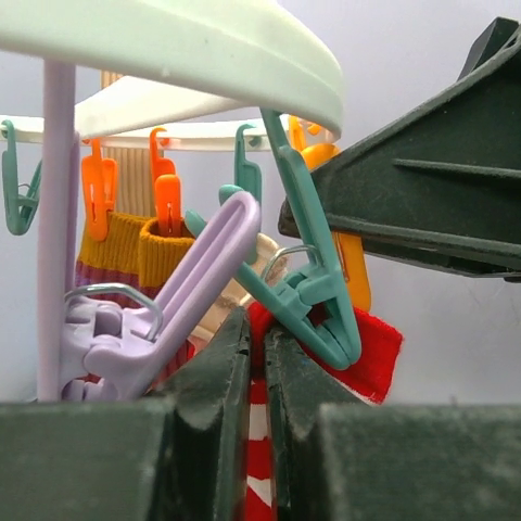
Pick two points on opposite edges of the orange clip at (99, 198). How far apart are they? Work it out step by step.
True size ≈ 6.4 cm
Edge pixels: (99, 145), (99, 241)
Apparent size = 241 − 145 = 96 px
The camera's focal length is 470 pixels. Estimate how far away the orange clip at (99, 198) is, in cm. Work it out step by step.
Distance from the camera = focal length × true size / apparent size = 470 × 6.4 / 96 = 31.3 cm
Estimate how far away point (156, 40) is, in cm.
6.6
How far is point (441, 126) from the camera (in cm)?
14.0
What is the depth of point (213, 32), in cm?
7.2
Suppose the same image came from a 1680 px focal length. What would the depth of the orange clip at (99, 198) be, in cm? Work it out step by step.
Distance from the camera = focal length × true size / apparent size = 1680 × 6.4 / 96 = 112.0 cm
